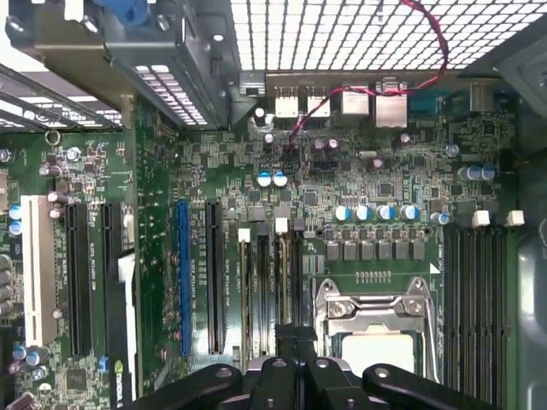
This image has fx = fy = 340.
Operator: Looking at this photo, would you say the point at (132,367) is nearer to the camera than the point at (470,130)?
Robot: yes
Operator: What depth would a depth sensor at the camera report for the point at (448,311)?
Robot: roughly 20.4 cm
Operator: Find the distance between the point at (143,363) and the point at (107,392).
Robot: roughly 9.9 cm
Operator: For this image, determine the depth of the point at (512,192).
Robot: roughly 20.8 cm
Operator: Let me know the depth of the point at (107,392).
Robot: roughly 20.5 cm
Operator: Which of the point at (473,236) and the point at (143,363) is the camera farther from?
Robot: the point at (473,236)
